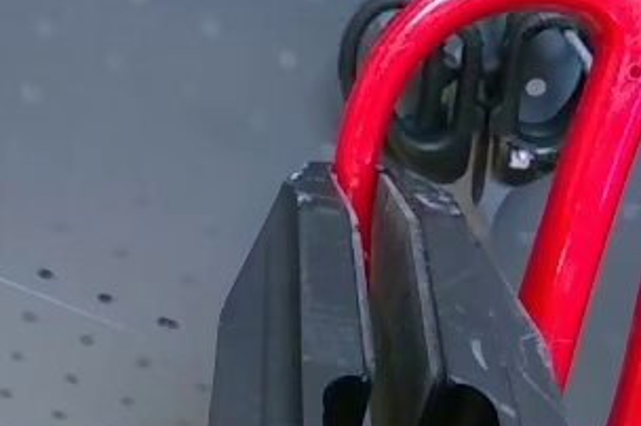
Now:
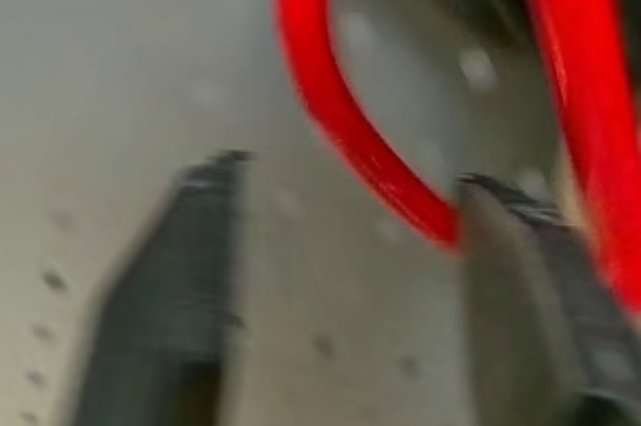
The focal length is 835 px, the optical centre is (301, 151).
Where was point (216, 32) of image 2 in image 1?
[245, 139]
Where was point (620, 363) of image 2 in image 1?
on the gripper
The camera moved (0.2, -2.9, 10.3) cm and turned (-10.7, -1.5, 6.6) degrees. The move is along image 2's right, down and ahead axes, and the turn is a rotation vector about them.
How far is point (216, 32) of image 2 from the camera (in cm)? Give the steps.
In image 1: (245, 139)
Lens distortion: small
With the camera's turn undone = (245, 139) rotated by (10.7, 1.5, -6.6) degrees = (256, -13)
Parallax in y = -13 - 32 = -45 px
Pixels from centre = -13 - 151 = -164 px
Depth = (focal length × move down - pixels from centre × move ahead) / parallax = (835 × (-2.9) - (-164) × 10.3) / (-45) = (-2421.5 - (-1689.2)) / (-45) = -732.3 / (-45) = 16.3 cm
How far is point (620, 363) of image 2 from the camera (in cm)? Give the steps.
In image 1: it moves with the camera, so can't triangulate
Depth ≈ 8.4 cm
